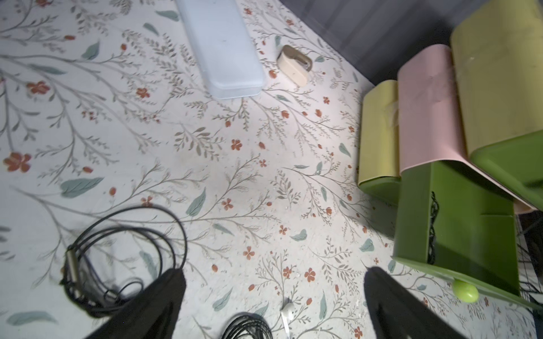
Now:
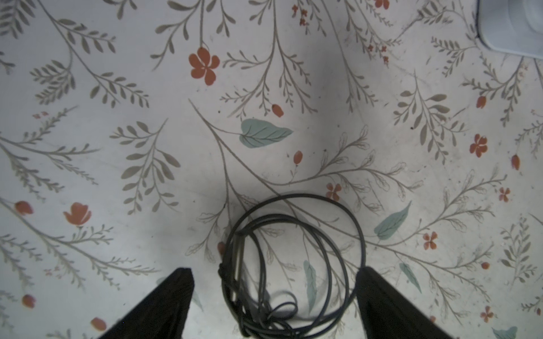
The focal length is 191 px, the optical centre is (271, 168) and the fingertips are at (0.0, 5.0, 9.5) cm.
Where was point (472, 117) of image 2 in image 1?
[225, 132]
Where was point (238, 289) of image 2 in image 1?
[83, 290]
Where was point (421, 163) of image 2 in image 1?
[203, 165]
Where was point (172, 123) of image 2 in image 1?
out of view
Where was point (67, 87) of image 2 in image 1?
out of view
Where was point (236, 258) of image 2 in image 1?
[76, 272]
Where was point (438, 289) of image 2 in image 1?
[245, 229]
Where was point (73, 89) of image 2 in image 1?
out of view
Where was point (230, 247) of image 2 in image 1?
[68, 267]
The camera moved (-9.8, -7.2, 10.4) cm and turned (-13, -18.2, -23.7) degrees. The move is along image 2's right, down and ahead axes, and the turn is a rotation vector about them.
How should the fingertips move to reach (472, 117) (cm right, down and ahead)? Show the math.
Match in image 1: (225, 132)
Lens distortion: small
Without the rotation = (225, 132) rotated by (13, 18.2, 23.7) degrees = (313, 82)
Disparity in x = 313 - 472 = -159 px
Pixels from centre = 313 - 271 = 42 px
Depth = (focal length × move right - pixels from centre × move ahead) / disparity = (191 × (-9.8) - 42 × 10.4) / (-159) = (-1871.8 - 436.8) / (-159) = -2308.6 / (-159) = 14.5 cm
Right of the camera ≈ 15.3 cm
Down from the camera ≈ -3.7 cm
Offset = (right, down, depth) - fingertips = (15.3, -3.7, 14.5) - (0.0, 5.0, 9.5) = (15.3, -8.7, 5.0) cm
Is that point where the fingertips would close? no
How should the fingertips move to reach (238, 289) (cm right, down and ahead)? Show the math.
Match in image 1: (83, 290)
Lens distortion: small
Without the rotation = (83, 290) rotated by (13, 18.2, 23.7) degrees = (167, 168)
Disparity in y = 168 - 289 = -121 px
Pixels from centre = 168 - 168 = 0 px
Depth = (focal length × move down - pixels from centre × move ahead) / disparity = (191 × (-7.2) - 0 × 10.4) / (-121) = (-1375.2 - 0) / (-121) = -1375.2 / (-121) = 11.4 cm
Right of the camera ≈ -2.0 cm
Down from the camera ≈ 6.8 cm
Offset = (right, down, depth) - fingertips = (-2.0, 6.8, 11.4) - (0.0, 5.0, 9.5) = (-2.0, 1.8, 1.9) cm
Is that point where the fingertips would close? no
